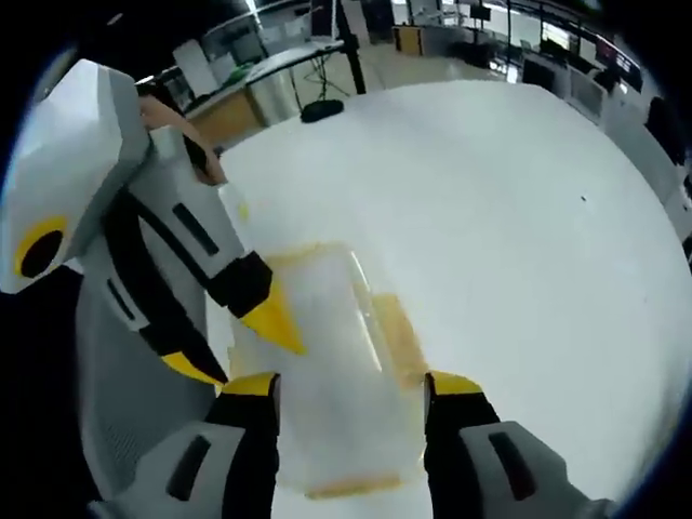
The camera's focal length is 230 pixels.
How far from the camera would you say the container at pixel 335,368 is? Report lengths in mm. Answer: It's 197 millimetres away.
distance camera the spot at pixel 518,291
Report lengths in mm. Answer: Somewhere near 189 millimetres.
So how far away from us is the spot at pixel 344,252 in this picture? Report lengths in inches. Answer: About 9.9 inches.
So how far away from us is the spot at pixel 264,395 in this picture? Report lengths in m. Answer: The depth is 0.079 metres.
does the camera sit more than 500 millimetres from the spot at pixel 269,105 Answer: yes
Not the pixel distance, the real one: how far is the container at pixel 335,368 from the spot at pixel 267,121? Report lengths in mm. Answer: Looks like 1866 millimetres.
